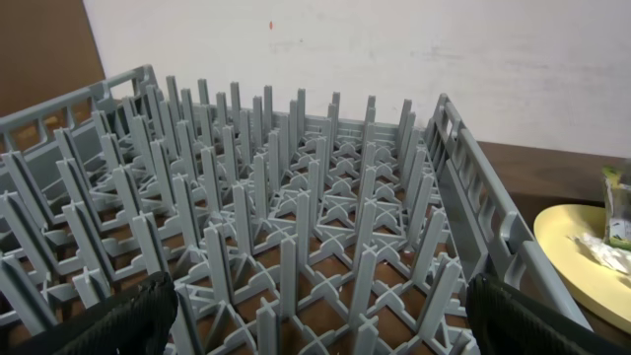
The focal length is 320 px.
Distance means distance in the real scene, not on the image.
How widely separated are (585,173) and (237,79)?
611 millimetres

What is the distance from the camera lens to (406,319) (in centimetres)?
25.4

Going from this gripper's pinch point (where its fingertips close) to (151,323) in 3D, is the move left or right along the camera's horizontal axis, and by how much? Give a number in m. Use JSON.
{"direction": "left", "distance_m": 0.043}

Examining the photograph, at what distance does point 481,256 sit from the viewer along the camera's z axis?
267mm

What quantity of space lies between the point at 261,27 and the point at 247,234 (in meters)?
0.404

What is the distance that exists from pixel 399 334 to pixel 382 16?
18.24 inches

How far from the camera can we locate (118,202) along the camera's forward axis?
36.1cm

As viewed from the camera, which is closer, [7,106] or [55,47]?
[7,106]

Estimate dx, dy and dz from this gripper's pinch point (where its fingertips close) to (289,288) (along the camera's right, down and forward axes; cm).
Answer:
(-2.1, 4.7, 14.1)

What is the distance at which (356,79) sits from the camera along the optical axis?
22.22 inches

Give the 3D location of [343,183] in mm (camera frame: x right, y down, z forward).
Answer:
(32, 7, 408)

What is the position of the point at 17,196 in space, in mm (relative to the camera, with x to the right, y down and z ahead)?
(-226, 14, 237)

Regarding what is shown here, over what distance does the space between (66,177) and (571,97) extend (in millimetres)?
701

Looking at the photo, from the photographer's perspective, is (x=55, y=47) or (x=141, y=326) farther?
(x=55, y=47)

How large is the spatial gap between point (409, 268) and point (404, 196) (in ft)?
0.381

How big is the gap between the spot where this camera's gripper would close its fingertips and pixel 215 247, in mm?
148

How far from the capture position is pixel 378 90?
0.568 m

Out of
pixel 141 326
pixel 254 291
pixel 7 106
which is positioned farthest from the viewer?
pixel 7 106

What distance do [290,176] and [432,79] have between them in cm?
30.9

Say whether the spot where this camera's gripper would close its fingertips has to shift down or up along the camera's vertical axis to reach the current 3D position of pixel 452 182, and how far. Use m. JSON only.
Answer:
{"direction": "up", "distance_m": 0.029}

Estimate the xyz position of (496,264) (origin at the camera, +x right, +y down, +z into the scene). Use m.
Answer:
(0.137, 0.066, 0.245)

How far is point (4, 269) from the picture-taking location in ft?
0.605

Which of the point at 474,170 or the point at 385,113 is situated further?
the point at 385,113

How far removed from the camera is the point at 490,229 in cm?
27.0

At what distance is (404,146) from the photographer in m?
0.481

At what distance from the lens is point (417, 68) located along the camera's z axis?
54.0cm

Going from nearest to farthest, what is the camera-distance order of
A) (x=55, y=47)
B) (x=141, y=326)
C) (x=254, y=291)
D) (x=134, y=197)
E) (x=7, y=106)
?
(x=141, y=326)
(x=254, y=291)
(x=134, y=197)
(x=7, y=106)
(x=55, y=47)
